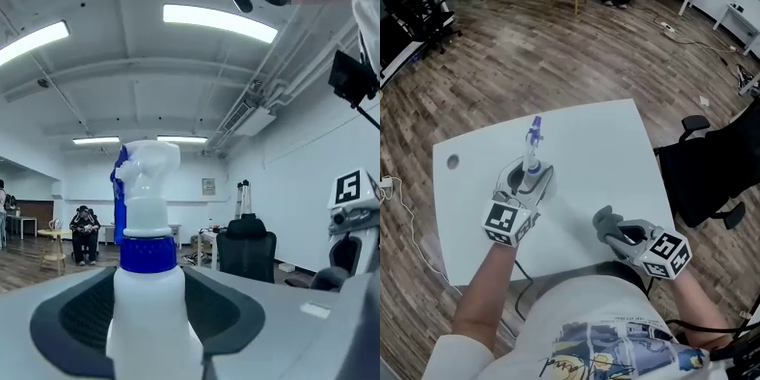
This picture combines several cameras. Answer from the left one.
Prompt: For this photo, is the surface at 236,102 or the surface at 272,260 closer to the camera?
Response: the surface at 272,260

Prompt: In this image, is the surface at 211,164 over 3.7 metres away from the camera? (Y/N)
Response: Y

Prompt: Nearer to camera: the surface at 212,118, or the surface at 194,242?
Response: the surface at 212,118

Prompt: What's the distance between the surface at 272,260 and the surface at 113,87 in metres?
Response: roughly 3.46 metres

